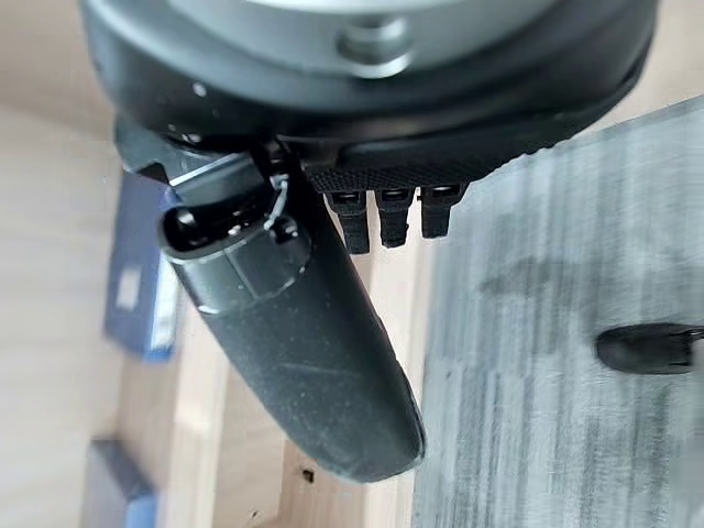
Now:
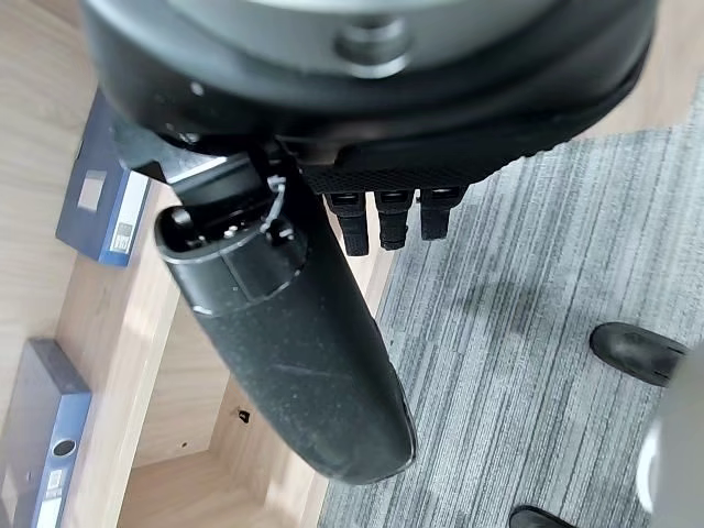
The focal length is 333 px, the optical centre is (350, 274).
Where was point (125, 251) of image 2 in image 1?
[168, 341]
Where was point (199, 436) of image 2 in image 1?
[267, 502]
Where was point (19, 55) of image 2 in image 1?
[42, 173]
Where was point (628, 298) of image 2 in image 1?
out of view
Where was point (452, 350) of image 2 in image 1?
[518, 376]
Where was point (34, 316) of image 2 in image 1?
[94, 414]
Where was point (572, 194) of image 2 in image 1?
[615, 185]
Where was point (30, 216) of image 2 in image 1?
[76, 319]
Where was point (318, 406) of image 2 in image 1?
on the gripper
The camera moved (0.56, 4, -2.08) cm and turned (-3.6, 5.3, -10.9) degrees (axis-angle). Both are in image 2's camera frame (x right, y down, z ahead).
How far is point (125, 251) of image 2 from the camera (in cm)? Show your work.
In image 1: (168, 341)
Lens distortion: small
Without the rotation = (168, 341) rotated by (3.6, -5.3, 10.9) degrees = (119, 283)
Parallax in y = 283 − 251 = 32 px
Pixels from centre = 283 − 274 = 9 px
Depth = (focal length × move down − pixels from centre × move ahead) ÷ parallax = (333 × 4 − 9 × (-2.08)) ÷ 32 = (1332 − (-18.72)) ÷ 32 = 1350.72 ÷ 32 = 42.2 cm
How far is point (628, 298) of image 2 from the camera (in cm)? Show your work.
In image 1: out of view, so can't triangulate
Depth ≈ 50.5 cm
